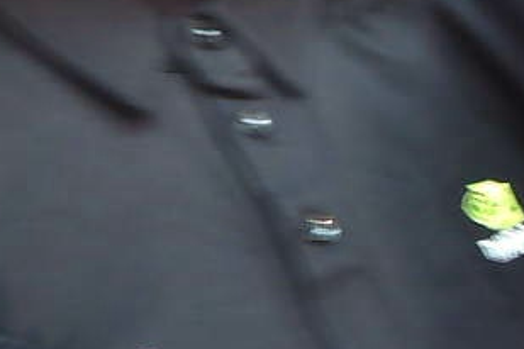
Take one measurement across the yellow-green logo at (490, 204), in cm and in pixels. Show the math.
Real size ≈ 2.2 cm
Opposite edges: (479, 181), (503, 229)
Size in pixels = √((503 − 479)² + (229 − 181)²) = 54 px
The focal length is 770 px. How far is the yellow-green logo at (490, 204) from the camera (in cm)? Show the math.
Distance from the camera = focal length × real size ÷ size in pixels = 770 × 2.2 ÷ 54 = 31.4 cm
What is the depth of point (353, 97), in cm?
31.3
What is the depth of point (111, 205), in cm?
23.3
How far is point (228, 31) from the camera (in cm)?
29.4
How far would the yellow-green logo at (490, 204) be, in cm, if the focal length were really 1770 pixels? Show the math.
Distance from the camera = focal length × real size ÷ size in pixels = 1770 × 2.2 ÷ 54 = 72.1 cm
